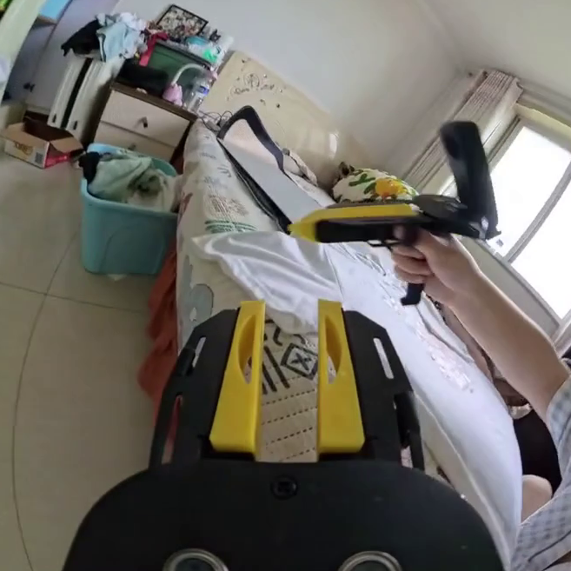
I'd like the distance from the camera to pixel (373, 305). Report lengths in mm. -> 378
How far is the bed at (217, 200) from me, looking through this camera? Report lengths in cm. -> 43.8
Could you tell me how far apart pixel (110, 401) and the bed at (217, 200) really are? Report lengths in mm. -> 500
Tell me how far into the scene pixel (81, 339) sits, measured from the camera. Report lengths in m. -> 0.484
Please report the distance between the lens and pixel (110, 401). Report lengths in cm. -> 43.1
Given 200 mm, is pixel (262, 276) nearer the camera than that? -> No.
